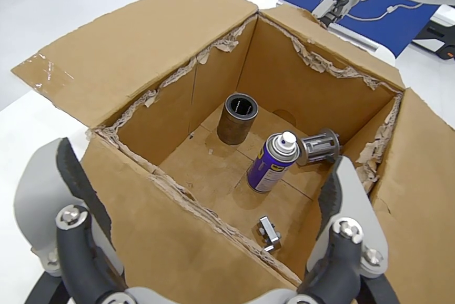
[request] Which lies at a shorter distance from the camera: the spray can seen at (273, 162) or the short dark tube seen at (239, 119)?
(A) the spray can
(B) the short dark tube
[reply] A
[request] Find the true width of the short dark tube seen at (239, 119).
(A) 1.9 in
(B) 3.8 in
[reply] A
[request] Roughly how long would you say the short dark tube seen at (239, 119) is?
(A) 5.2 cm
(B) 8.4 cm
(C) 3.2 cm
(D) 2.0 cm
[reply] B
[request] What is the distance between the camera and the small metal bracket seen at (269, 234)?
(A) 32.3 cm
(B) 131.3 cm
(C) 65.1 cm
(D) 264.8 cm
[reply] A
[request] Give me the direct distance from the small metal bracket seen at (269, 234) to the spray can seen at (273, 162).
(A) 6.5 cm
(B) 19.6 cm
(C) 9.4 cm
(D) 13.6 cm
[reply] C
